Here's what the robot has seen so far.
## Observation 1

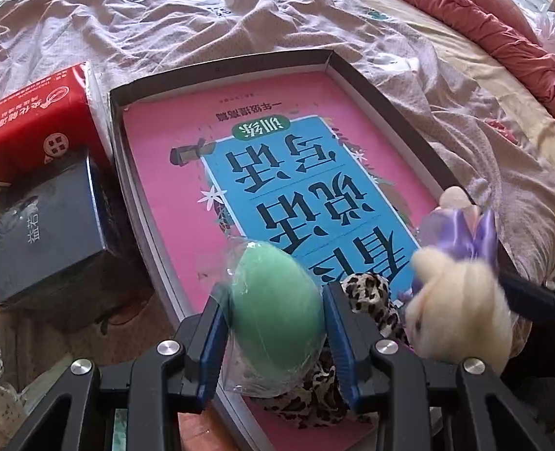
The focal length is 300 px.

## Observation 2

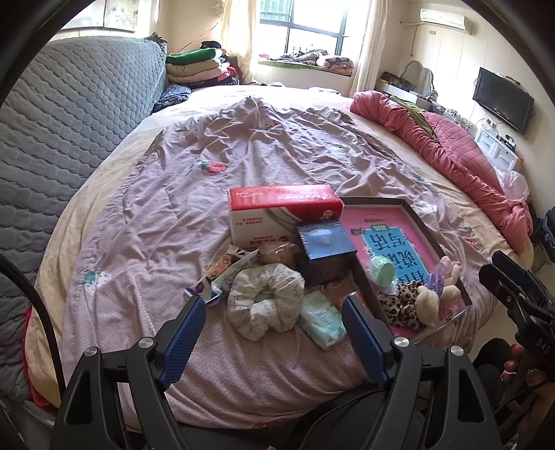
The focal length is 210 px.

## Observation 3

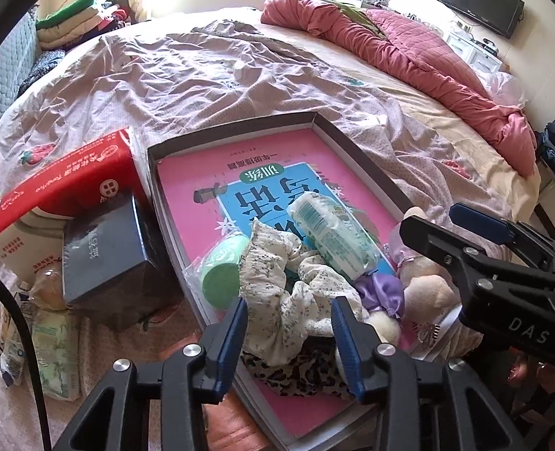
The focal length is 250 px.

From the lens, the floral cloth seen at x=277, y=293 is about 133 mm away.
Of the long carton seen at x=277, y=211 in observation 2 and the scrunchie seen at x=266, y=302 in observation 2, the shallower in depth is the scrunchie.
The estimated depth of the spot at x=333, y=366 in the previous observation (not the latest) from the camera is 235 mm.
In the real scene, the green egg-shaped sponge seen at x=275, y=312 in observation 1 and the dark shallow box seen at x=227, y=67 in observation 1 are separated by 222 mm, point to point.
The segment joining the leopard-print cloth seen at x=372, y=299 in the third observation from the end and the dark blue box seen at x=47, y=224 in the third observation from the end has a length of 170 mm.
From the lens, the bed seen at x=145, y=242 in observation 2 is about 328 mm away.
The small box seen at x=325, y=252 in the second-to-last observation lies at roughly 284 mm from the camera.
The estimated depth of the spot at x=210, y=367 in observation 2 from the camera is 214 mm.
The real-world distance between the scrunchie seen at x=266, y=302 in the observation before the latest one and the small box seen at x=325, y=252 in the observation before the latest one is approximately 104 mm.
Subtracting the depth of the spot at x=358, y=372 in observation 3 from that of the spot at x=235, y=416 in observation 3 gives 52 mm.
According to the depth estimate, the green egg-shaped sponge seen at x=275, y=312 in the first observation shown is 102 mm from the camera.
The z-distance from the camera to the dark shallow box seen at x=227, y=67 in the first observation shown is 236 mm.
